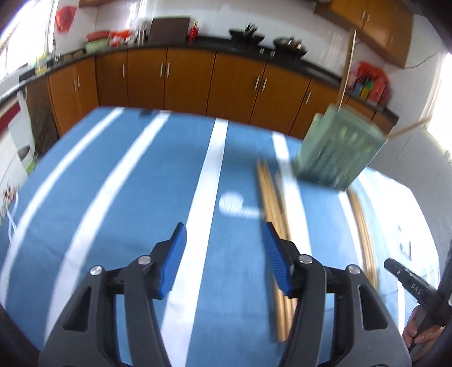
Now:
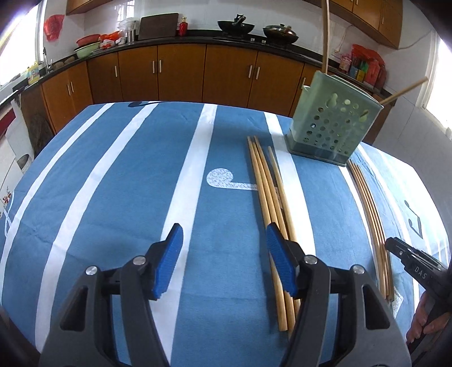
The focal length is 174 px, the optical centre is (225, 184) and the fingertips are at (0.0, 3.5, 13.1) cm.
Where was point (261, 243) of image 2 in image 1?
[267, 266]
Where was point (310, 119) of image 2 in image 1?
[318, 149]
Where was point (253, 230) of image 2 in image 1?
[260, 254]
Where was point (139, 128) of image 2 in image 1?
[152, 143]
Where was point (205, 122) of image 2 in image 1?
[217, 141]
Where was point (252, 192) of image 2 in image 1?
[260, 217]
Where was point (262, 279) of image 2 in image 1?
[265, 297]
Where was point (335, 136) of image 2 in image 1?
[340, 164]
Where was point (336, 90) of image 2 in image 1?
[346, 124]
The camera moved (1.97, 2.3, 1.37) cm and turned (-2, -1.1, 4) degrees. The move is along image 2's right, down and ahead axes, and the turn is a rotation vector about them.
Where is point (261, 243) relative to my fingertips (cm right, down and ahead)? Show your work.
Same point in image 1: (267, 266)
Lens distortion: too large to triangulate
Depth by eye ≈ 16.4 cm
Right of the camera ≈ 3.6 cm
Down from the camera ≈ 5.9 cm
Offset = (right, down, depth) - fingertips = (3.6, 5.9, 16.4) - (0.0, 3.5, 13.1) = (3.6, 2.4, 3.3) cm
Between the fingers? no
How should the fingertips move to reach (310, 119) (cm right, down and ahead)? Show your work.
Same point in image 1: (318, 149)
Lens distortion: too large to triangulate
Depth by eye ≈ 22.3 cm
Right of the camera ≈ 12.6 cm
Down from the camera ≈ -9.6 cm
Offset = (right, down, depth) - fingertips = (12.6, -9.6, 22.3) - (0.0, 3.5, 13.1) = (12.6, -13.1, 9.2) cm
Between the fingers? no
